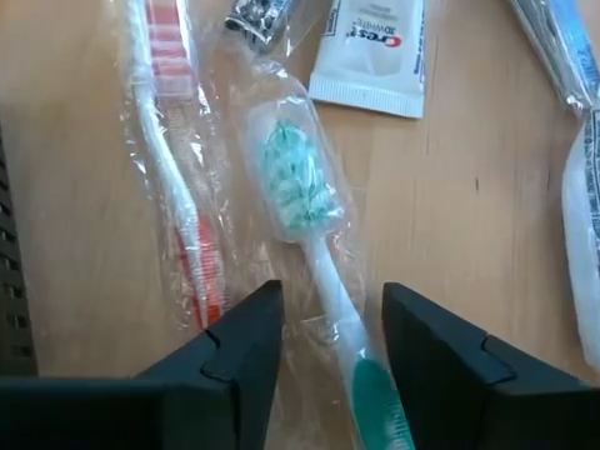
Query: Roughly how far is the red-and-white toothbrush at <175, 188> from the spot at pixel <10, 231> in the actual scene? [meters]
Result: Approximately 0.041 meters.
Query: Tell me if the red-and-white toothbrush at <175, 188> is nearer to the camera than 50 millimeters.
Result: no
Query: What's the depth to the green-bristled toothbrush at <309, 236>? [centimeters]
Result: It's 10.6 centimeters away.
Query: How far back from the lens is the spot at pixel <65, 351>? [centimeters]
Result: The camera is 10.2 centimeters from the spot at pixel <65, 351>.
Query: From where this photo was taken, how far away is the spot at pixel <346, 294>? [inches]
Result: 4.3 inches from the camera.
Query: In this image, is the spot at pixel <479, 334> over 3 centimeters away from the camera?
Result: yes
